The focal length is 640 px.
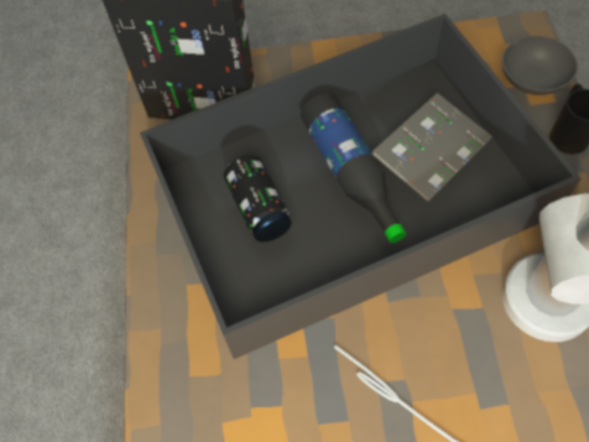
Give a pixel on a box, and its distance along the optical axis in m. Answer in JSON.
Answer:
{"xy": [180, 36], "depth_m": 1.048}

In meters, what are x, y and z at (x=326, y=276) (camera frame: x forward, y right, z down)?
(1.084, 0.053, 0.093)

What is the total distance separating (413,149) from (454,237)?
205 mm

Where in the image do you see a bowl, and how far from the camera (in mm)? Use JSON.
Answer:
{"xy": [538, 65], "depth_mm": 1277}

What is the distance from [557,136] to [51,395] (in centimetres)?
139.2

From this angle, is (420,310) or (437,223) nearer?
(420,310)

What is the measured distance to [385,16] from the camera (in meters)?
2.311

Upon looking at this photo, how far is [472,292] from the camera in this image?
1064 mm

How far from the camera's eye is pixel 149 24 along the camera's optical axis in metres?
1.032

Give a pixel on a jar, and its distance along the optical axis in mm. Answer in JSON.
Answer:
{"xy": [257, 198], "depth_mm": 1075}

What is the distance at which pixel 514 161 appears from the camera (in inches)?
45.89

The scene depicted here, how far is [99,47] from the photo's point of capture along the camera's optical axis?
230.8 cm

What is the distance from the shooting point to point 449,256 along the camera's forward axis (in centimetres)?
106.1

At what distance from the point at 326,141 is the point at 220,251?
0.879 feet

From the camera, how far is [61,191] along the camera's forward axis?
79.52 inches

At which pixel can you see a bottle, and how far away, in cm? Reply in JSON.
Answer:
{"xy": [350, 160], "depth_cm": 110.4}

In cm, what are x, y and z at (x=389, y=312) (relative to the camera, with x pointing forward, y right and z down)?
(105.3, 15.3, 14.8)

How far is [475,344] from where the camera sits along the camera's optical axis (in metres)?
1.022

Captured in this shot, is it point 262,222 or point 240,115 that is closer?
point 262,222

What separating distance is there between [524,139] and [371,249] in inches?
12.47
